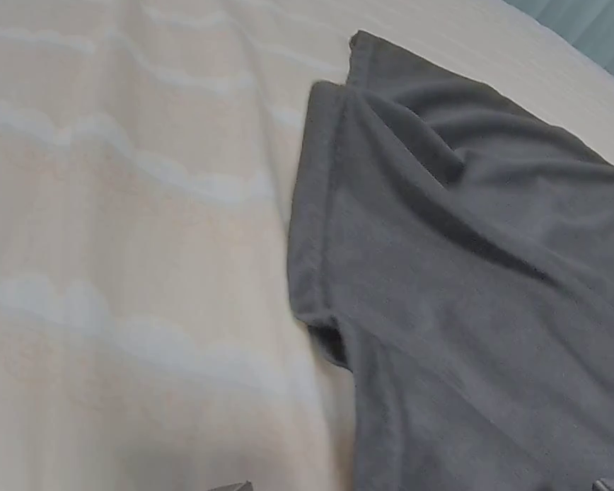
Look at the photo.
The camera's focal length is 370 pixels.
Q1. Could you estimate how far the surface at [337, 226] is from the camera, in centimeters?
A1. 16.0 centimeters.

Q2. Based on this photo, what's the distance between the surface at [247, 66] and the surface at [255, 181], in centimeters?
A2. 10.2 centimeters.

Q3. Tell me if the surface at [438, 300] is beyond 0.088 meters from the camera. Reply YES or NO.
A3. YES.

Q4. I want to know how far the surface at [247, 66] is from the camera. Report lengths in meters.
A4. 0.232 meters.

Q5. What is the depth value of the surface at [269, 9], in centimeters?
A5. 30.9 centimeters.

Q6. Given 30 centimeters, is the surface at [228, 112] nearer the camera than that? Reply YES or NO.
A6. YES.

